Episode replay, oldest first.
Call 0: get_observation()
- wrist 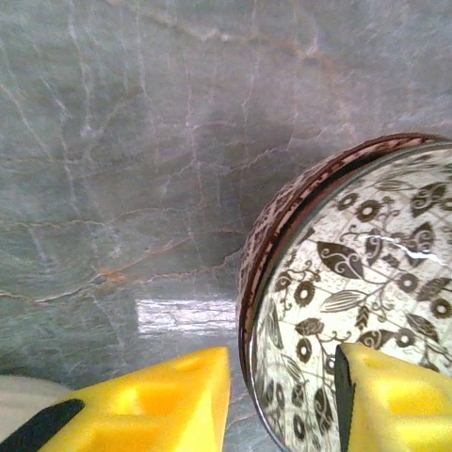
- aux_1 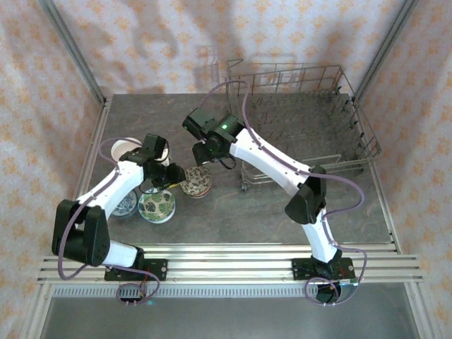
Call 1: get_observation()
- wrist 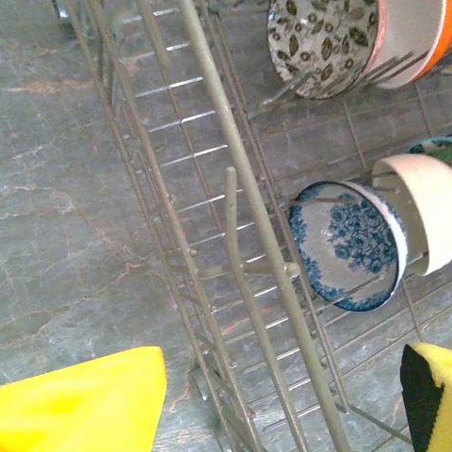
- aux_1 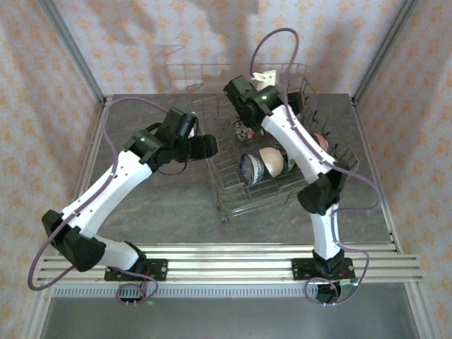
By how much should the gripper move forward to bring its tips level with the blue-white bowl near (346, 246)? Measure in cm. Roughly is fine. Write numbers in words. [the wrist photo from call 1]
twenty-three centimetres

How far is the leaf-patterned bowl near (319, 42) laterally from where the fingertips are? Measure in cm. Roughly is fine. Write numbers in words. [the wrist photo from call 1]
right by four centimetres

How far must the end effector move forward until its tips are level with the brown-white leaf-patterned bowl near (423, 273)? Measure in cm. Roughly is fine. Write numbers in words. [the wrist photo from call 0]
seven centimetres

